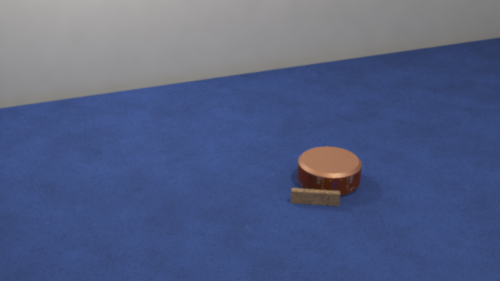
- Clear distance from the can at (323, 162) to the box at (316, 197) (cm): 1.1 cm
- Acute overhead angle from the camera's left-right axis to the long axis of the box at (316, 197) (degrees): 7°
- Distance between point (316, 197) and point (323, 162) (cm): 5.6 cm
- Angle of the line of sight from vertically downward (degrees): 64°
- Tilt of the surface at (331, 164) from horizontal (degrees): 0°
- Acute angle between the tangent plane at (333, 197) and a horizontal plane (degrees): 88°
